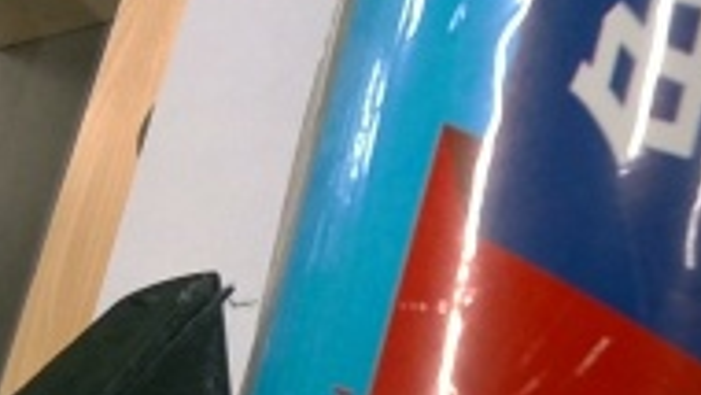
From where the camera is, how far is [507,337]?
0.066 m

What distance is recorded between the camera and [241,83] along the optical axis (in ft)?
1.290

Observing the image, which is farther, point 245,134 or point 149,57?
point 149,57

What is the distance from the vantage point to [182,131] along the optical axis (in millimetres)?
408

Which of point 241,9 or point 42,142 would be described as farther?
point 42,142

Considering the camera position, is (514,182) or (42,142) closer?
(514,182)

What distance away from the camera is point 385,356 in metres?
0.071

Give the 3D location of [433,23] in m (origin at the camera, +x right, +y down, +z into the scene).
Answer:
(0.008, -0.016, 0.075)

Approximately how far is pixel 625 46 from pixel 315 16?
319 mm

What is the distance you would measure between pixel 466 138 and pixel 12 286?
1.549 meters

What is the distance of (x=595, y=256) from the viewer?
2.57 inches

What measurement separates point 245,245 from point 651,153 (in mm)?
295

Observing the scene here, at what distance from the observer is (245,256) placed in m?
0.349

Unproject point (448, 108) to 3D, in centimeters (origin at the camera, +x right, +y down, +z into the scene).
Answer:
(0.9, -0.8, 7.2)

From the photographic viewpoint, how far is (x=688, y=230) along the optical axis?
65mm

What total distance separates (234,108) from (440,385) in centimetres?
33.3

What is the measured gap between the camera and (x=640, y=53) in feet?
0.222
